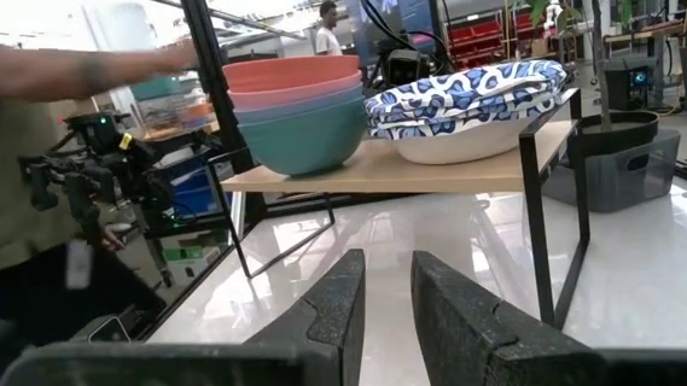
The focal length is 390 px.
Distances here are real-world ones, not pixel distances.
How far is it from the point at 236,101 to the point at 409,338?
30.9 cm

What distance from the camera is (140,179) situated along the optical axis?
2.732 ft

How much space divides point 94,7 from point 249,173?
3384 millimetres

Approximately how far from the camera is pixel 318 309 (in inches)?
2.76

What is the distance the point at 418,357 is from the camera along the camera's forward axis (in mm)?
333

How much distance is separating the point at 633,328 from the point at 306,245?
1.575 feet

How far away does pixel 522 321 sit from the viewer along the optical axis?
0.064 metres

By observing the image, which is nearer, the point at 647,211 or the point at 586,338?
the point at 586,338

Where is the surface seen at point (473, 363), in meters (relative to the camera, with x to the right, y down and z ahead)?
(0.022, 0.029, 0.065)

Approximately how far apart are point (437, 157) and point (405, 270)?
0.185m

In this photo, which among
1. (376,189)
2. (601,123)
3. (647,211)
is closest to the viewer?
(376,189)

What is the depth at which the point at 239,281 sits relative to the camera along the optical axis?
58.8 centimetres

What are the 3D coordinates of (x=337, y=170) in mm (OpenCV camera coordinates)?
(-7, -27, 470)

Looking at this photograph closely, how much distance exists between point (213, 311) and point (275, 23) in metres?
3.042

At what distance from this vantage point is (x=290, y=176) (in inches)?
19.78

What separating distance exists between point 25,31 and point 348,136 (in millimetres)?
3655

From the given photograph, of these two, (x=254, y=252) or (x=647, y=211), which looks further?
(x=254, y=252)

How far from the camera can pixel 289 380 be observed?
3.7 cm

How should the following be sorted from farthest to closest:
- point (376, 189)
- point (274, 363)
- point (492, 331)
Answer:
1. point (376, 189)
2. point (492, 331)
3. point (274, 363)

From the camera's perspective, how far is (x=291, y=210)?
907 mm

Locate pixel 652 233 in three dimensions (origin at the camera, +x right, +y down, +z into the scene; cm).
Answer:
(37.2, 4.9, 45.7)

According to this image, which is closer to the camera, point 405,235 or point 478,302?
point 478,302

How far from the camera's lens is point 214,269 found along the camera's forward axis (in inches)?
26.24
